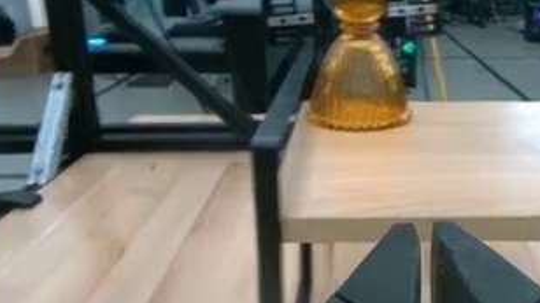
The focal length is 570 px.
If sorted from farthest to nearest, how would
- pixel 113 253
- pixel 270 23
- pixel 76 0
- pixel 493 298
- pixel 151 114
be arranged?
pixel 151 114
pixel 76 0
pixel 270 23
pixel 113 253
pixel 493 298

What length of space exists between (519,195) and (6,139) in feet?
2.380

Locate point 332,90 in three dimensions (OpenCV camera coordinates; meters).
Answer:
(0.040, -0.039, 0.360)

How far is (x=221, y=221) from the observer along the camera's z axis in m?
0.575

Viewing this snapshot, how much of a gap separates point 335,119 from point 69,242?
325 millimetres

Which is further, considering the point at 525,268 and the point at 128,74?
the point at 128,74

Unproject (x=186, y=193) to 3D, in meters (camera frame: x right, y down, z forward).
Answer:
(-0.087, 0.046, 0.651)

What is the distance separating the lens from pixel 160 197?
2.121 feet

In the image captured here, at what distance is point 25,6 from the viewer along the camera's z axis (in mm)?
4516

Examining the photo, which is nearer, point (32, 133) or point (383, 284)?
point (383, 284)

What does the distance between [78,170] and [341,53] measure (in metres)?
0.481

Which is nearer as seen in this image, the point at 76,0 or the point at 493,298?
the point at 493,298

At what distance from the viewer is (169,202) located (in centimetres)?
63.4

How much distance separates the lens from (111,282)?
0.489 meters

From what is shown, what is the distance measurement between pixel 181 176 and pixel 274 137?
18.63 inches

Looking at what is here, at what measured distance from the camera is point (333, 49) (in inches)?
14.58

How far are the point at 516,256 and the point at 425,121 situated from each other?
18.7cm

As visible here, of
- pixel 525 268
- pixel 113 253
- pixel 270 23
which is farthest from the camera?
pixel 270 23

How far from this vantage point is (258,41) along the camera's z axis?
1.152 meters

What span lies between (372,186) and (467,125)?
0.118 m

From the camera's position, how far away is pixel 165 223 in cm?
58.3

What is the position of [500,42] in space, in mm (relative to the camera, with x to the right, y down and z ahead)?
(1846, -875, 4314)

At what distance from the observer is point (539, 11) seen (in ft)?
13.560
